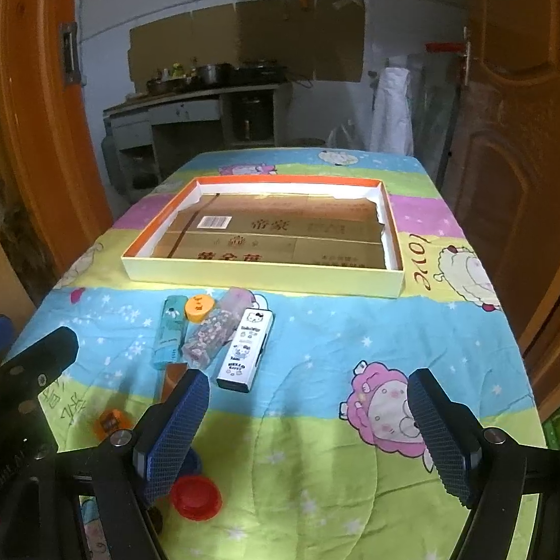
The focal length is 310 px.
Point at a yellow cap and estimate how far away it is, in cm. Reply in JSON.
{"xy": [198, 307], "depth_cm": 27.4}
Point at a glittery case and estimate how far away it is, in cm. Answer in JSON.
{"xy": [215, 332], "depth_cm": 24.4}
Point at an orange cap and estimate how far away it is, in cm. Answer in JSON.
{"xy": [112, 422], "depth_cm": 18.1}
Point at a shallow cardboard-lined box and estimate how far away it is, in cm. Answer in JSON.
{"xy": [260, 280], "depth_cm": 29.6}
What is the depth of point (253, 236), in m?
0.369
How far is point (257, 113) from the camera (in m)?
1.650
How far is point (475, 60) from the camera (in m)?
0.745
